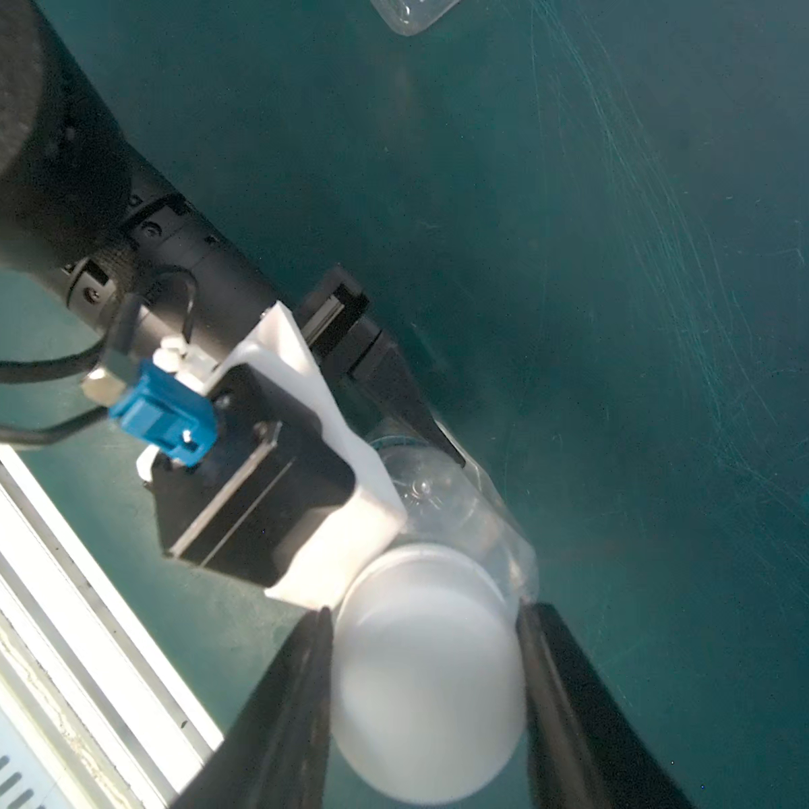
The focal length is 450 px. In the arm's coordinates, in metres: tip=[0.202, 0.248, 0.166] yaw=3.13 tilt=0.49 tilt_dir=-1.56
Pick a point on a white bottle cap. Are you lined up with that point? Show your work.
White bottle cap: at (425, 672)
Going straight down, the gripper lands at: (413, 638)
Error right in the image: about 0.002 m
Error up in the image: about -0.004 m
Image right, in the arm's axes = (cos(yaw), sin(yaw)) = (cos(3.13), sin(3.13)) = (-1.000, 0.012)
Image up, in the arm's axes = (-sin(yaw), cos(yaw)) = (-0.012, -1.000)
Move = error right * image right + error up * image up = 0.002 * (-1.000, 0.012) + (-0.004) * (-0.012, -1.000) = (-0.002, 0.004) m
Target = tip + move = (0.202, 0.248) + (-0.002, 0.004) = (0.200, 0.252) m
Distance to move = sqrt((-0.002)^2 + 0.004^2) = 0.004 m
Lined up (within 0.02 m)? 0.004 < 0.02, so yes
